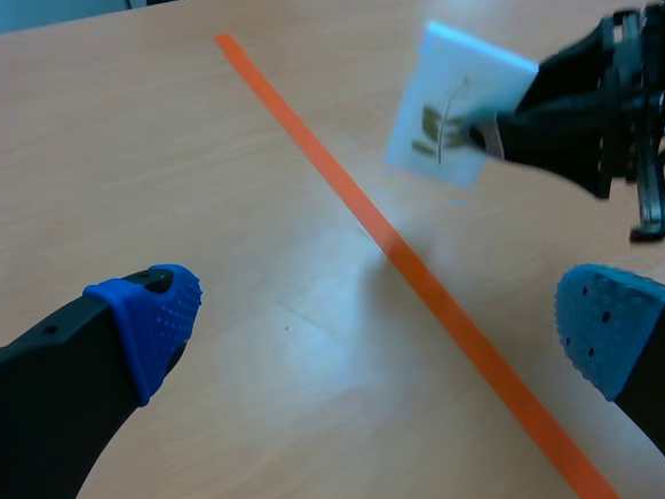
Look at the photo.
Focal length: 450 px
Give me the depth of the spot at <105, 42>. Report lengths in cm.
45.3
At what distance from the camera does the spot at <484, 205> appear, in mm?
351
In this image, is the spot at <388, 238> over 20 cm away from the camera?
Yes
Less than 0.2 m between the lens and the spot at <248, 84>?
No
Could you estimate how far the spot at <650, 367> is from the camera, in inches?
3.2
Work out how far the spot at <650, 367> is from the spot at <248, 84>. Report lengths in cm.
40.9
